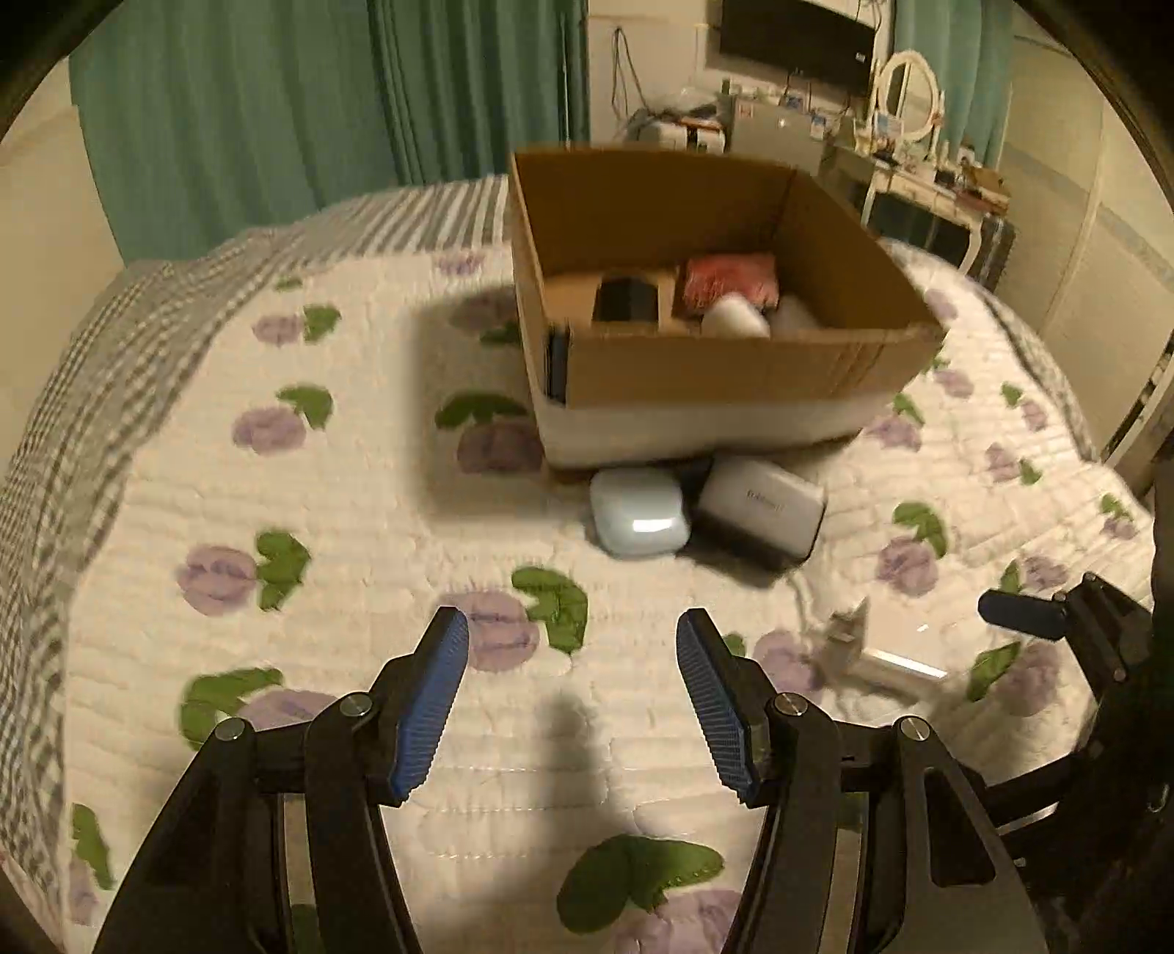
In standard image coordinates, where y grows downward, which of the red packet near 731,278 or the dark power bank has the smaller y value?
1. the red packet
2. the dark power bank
1.
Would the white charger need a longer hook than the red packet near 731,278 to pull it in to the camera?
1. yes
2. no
2.
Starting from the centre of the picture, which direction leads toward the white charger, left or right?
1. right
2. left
1.
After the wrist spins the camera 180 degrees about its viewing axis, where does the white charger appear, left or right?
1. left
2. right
1.
